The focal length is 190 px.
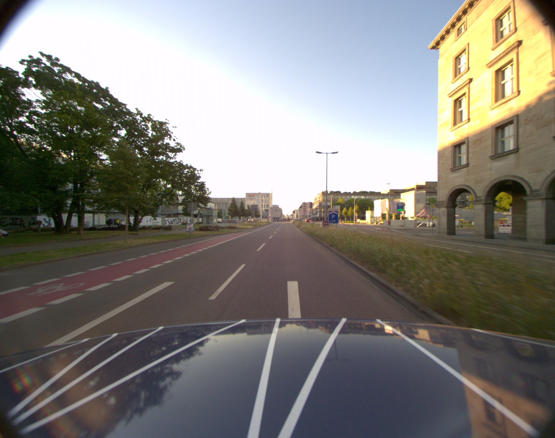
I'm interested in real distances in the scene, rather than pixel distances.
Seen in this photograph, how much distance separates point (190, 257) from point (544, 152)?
70.3 feet

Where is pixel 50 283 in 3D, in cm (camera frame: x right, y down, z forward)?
(-665, 182, 567)

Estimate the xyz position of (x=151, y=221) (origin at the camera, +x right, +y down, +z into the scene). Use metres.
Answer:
(-28.76, 0.12, 43.94)

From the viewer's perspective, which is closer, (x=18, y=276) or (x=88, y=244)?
(x=18, y=276)

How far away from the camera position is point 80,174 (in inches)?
566

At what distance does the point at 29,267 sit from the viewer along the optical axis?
7.35 m

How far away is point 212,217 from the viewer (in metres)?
54.2

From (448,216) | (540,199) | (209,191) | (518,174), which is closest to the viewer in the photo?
(540,199)

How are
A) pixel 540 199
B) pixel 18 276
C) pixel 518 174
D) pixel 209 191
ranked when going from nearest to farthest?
pixel 18 276 → pixel 540 199 → pixel 518 174 → pixel 209 191

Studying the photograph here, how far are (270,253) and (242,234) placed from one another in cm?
1329

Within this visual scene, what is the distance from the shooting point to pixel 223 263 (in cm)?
763

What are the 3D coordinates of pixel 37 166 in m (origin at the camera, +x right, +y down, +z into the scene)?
(-19.64, -4.45, 15.88)

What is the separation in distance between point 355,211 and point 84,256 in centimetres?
6459

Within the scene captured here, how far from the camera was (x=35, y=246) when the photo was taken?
1194 centimetres

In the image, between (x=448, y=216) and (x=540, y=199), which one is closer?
(x=540, y=199)

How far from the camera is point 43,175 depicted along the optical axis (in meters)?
16.2

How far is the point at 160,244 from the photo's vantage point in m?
14.5

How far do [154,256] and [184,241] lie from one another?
7338 mm

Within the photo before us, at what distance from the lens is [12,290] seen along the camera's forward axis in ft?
16.7

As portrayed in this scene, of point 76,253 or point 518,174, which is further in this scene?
point 518,174

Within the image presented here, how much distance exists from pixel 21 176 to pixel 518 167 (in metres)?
36.1

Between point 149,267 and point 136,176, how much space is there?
9.89m

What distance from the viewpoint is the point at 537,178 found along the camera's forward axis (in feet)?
40.2
